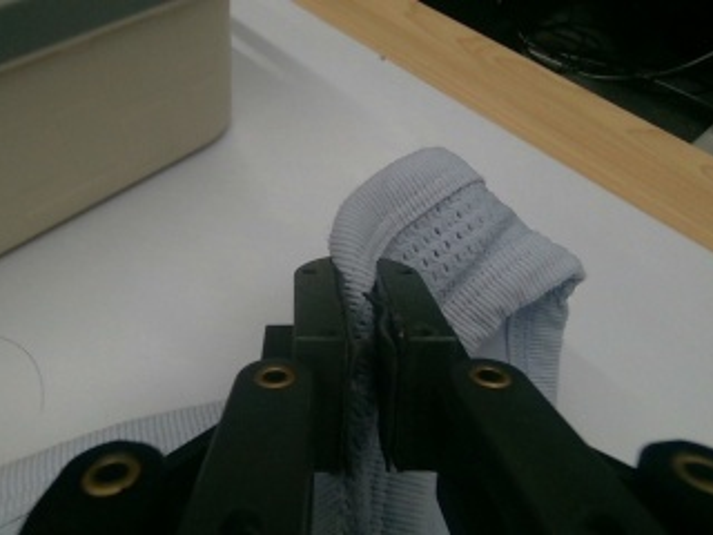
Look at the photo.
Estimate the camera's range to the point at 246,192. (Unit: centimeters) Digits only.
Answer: 20.8
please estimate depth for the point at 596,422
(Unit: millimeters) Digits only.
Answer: 169
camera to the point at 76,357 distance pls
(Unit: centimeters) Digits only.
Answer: 15.6
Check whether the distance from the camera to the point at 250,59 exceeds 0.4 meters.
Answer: No.
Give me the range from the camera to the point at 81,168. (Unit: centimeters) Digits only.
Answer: 17.2
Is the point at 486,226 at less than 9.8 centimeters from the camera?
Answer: No.
